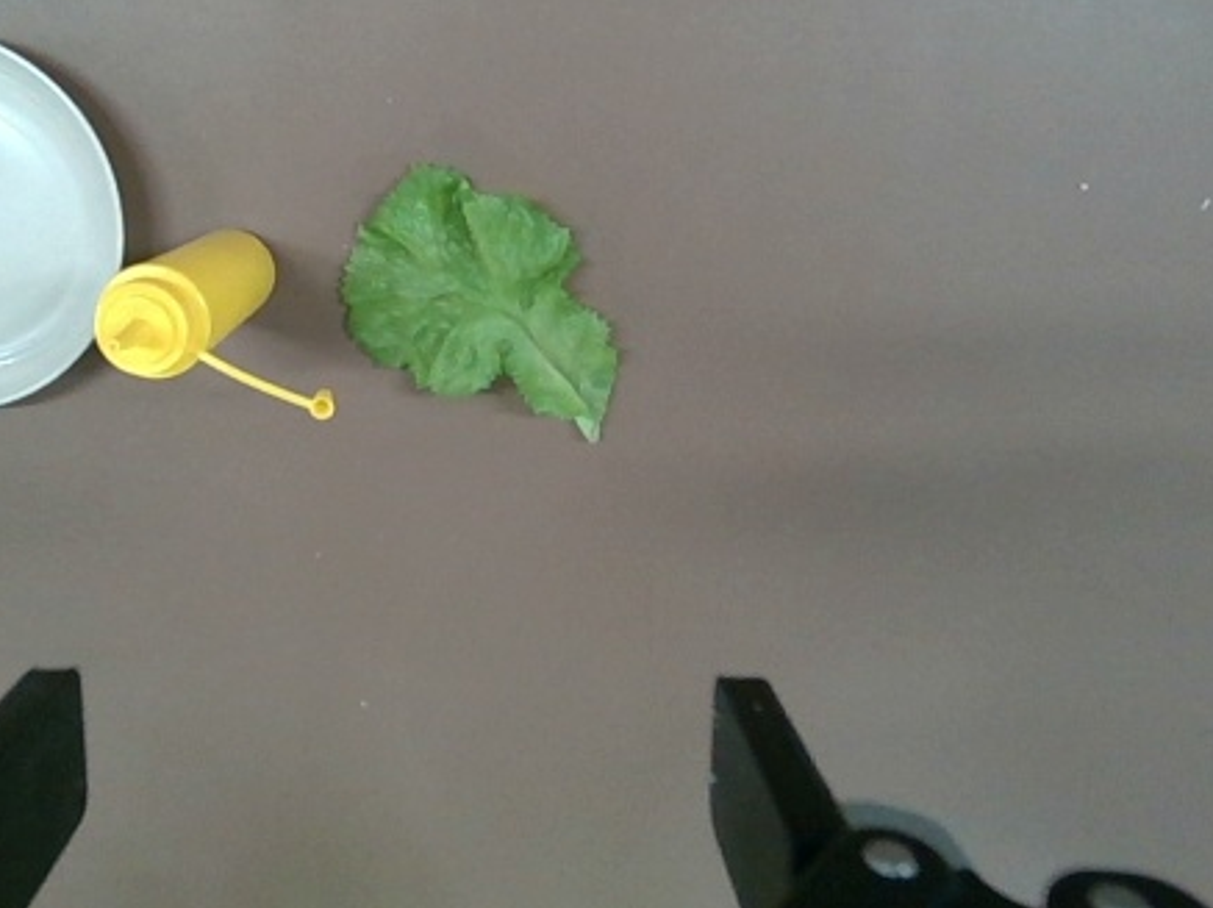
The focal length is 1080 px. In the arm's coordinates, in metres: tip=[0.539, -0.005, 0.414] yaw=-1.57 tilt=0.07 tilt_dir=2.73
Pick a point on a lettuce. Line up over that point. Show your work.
Lettuce: pixel (478, 292)
Where the gripper would land: (470, 289)
Error right in the image: about 0.004 m
Error up in the image: about -0.002 m
Image right, in the arm's axes = (cos(yaw), sin(yaw)) = (cos(-1.57), sin(-1.57)) = (0.001, -1.000)
Image up, in the arm's axes = (-sin(yaw), cos(yaw)) = (1.000, 0.001)
Move = error right * image right + error up * image up = 0.004 * (0.001, -1.000) + (-0.002) * (1.000, 0.001) = (-0.002, -0.004) m
Target = tip + move = (0.539, -0.005) + (-0.002, -0.004) = (0.537, -0.009) m
Distance to move = sqrt((-0.002)^2 + (-0.004)^2) = 0.004 m
Lined up already (within 0.02 m)? 0.004 < 0.02, so yes
